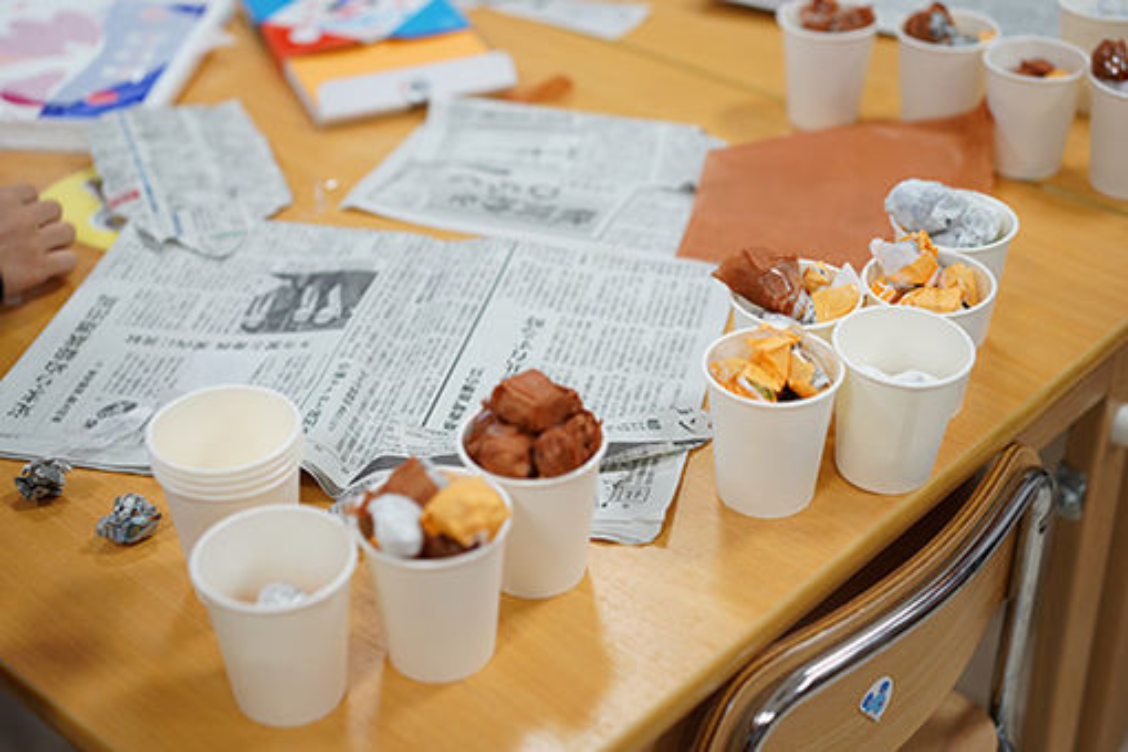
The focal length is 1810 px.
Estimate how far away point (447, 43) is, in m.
1.34
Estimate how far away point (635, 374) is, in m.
0.96
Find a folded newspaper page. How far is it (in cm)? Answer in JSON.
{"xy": [540, 175], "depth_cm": 118.4}
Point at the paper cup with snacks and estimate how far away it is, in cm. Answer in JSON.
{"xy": [540, 478], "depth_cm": 76.6}
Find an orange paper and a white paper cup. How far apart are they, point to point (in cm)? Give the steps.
Orange paper: pixel (828, 186), depth: about 113.9 cm
White paper cup: pixel (279, 635), depth: about 72.1 cm
Difference across the image: about 35.7 cm
Depth difference = 113.9 - 72.1 = 41.8 cm
Straight-line distance = sqrt(difference across the image^2 + depth difference^2) = sqrt(35.7^2 + 41.8^2) = 55.0 cm
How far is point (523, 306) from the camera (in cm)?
102.5
